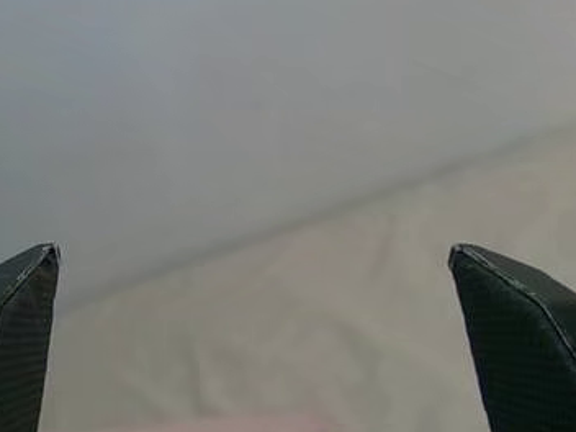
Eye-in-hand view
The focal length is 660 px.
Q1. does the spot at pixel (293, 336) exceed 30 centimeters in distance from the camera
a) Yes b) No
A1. a) Yes

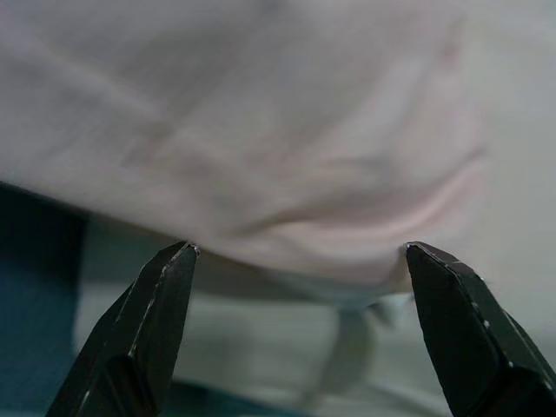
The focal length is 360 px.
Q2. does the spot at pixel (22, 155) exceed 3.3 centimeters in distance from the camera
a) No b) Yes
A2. b) Yes

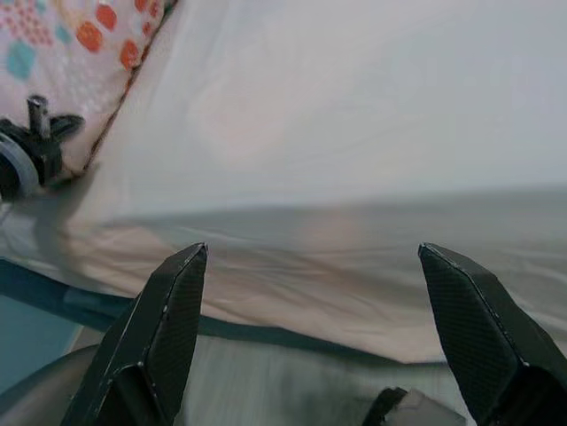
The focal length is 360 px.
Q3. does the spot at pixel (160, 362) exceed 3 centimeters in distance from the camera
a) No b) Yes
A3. b) Yes

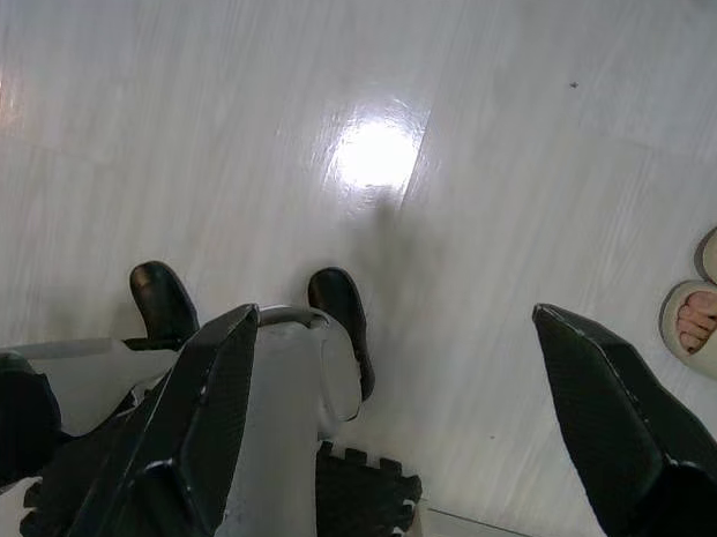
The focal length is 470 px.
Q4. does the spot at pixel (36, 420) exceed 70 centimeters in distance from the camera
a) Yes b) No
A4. b) No

